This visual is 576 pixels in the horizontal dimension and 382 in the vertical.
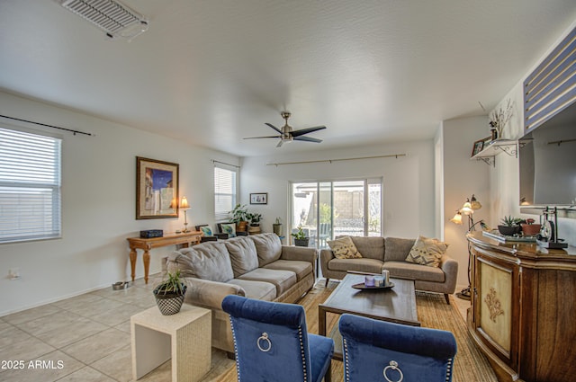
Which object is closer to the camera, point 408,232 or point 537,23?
point 537,23

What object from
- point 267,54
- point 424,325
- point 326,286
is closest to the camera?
point 267,54

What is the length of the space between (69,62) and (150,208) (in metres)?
2.94

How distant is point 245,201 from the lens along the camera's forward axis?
7.46 metres

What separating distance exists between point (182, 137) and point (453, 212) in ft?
16.6

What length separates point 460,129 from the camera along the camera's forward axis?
13.1ft

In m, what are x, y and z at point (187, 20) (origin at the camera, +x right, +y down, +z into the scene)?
(-0.72, -1.23, 1.86)

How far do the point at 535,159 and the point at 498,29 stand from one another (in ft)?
3.77

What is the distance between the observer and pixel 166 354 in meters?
2.23

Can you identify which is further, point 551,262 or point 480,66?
point 480,66

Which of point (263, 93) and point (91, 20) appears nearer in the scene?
point (91, 20)

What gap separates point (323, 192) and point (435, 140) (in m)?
2.73

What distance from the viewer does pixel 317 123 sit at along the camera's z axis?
429cm

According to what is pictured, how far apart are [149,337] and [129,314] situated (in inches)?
54.0

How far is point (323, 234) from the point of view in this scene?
6.61 metres

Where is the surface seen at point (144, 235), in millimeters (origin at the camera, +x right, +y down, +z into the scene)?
(-2469, 759, 4426)

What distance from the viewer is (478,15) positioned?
180 centimetres

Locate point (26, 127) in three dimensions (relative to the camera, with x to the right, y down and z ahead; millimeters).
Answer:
(-3392, -829, 3338)

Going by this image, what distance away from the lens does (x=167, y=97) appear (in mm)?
3236

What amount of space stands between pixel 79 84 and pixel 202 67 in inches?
60.5

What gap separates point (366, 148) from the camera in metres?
6.08

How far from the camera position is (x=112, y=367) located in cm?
214

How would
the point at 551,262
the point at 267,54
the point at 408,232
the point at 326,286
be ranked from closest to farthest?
the point at 551,262, the point at 267,54, the point at 326,286, the point at 408,232
